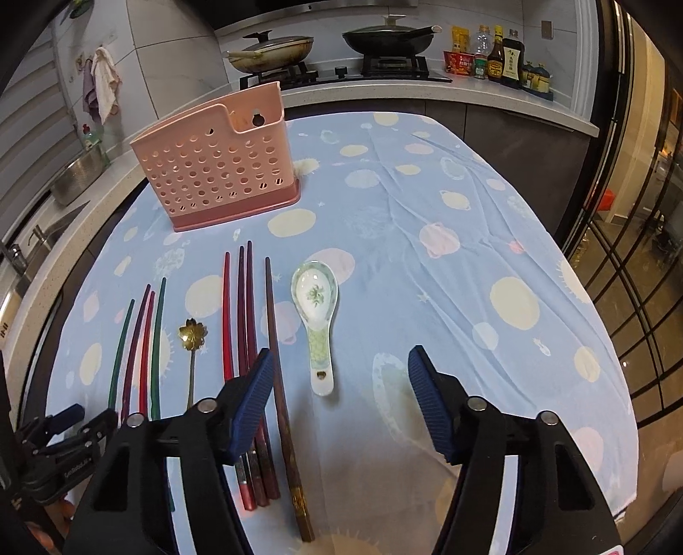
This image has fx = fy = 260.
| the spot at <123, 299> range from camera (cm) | 24.2 |
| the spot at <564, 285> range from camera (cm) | 19.6 |
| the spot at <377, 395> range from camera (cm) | 16.4 |
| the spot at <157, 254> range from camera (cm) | 28.2 |
